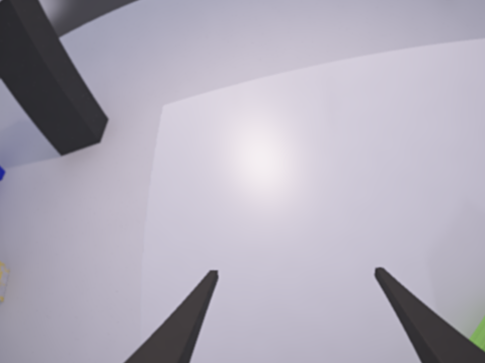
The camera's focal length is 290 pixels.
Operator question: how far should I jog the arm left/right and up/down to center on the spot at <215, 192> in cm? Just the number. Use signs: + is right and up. (-7, +1)
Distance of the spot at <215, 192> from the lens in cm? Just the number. 26
